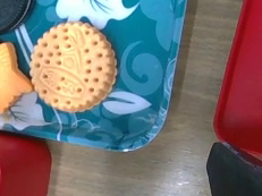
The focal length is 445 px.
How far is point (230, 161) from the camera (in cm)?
13.8
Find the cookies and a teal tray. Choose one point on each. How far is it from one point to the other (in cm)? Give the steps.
Cookies: pixel (72, 66), depth ≈ 23.5 cm
Teal tray: pixel (146, 0), depth ≈ 22.9 cm
Gap across the image ≈ 5.0 cm
Depth gap = 23.5 - 22.9 = 0.6 cm
Straight-line distance = sqrt(gap across the image^2 + depth gap^2) = sqrt(5.0^2 + 0.6^2) = 5.0 cm
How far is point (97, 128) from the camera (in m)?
0.244
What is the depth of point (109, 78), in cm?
22.9
